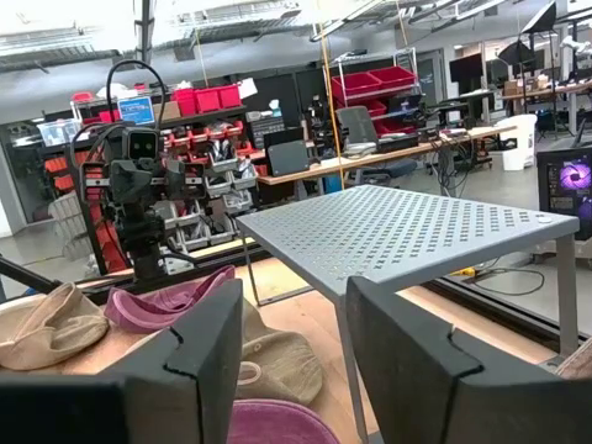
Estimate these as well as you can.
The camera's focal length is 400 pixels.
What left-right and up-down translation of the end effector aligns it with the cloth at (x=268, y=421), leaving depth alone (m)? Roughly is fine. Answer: left by 0.00 m, down by 0.19 m
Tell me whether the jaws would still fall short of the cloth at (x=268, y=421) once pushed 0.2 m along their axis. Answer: no
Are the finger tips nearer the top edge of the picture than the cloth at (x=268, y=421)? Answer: yes
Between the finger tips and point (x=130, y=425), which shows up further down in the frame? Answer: point (x=130, y=425)
